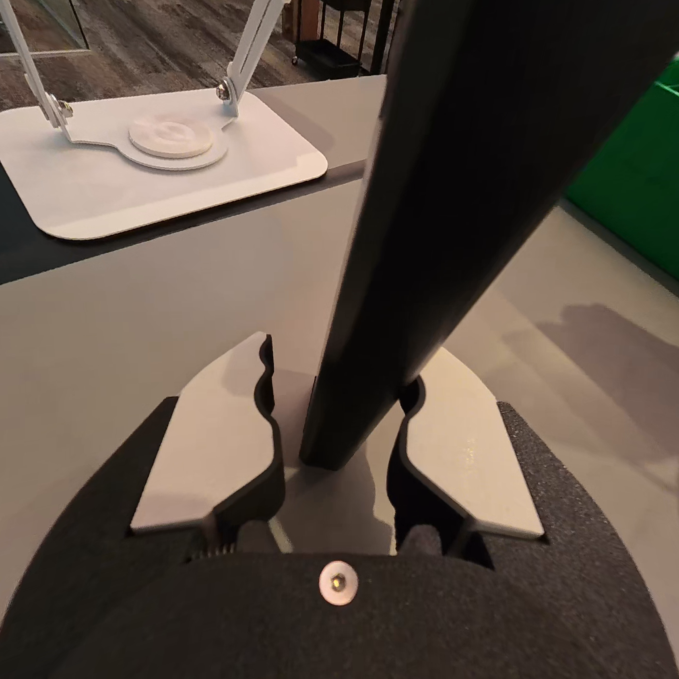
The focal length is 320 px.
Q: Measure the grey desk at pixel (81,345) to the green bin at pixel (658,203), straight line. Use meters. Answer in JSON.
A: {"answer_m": 0.452}
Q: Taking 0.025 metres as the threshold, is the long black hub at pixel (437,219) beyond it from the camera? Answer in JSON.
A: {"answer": true}
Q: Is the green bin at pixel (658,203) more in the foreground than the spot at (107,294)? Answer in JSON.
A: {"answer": false}
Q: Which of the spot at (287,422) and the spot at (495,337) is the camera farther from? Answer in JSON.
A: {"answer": "spot at (495,337)"}
